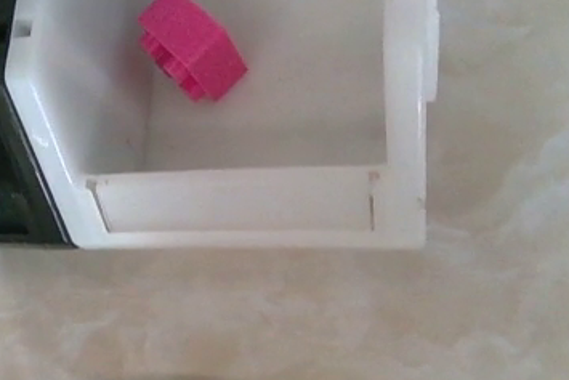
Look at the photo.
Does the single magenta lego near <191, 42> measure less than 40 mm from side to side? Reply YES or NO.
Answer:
YES
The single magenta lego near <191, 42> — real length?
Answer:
43 mm
